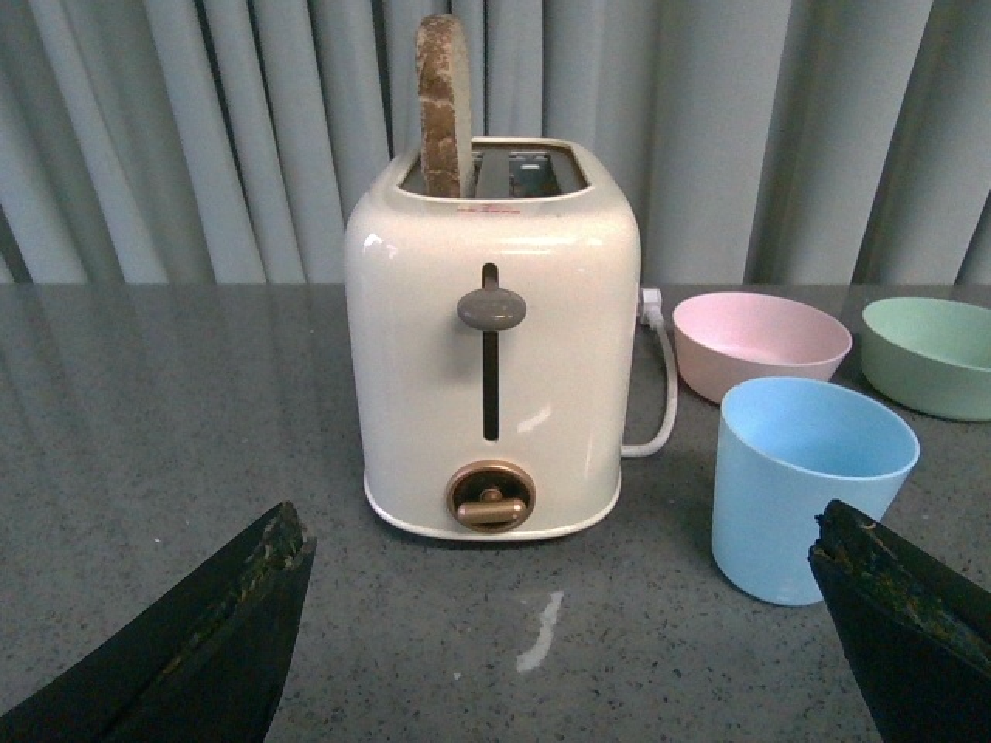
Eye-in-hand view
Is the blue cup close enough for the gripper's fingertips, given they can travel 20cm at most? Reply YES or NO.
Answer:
NO
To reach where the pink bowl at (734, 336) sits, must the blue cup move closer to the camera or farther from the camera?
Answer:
farther
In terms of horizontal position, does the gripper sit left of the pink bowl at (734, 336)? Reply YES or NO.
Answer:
YES
